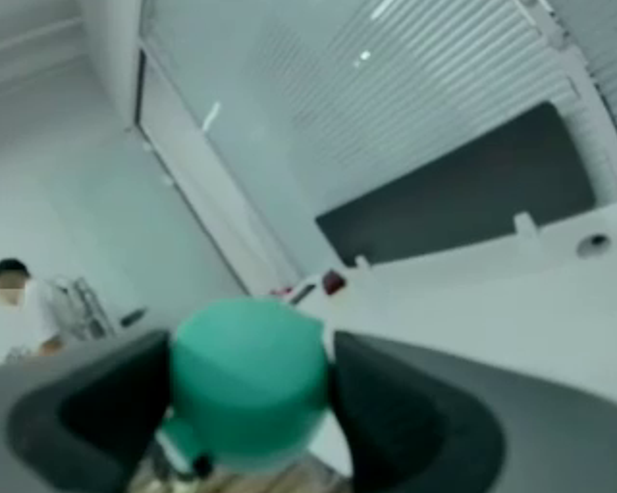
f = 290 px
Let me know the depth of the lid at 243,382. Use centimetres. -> 8.7 cm
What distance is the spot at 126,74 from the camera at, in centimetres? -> 156.5 cm
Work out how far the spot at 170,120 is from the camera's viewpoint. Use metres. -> 1.698 m
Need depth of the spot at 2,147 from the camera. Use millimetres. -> 1510 mm
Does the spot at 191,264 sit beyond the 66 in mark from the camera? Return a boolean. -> true
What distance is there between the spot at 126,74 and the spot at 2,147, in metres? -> 1.374 m
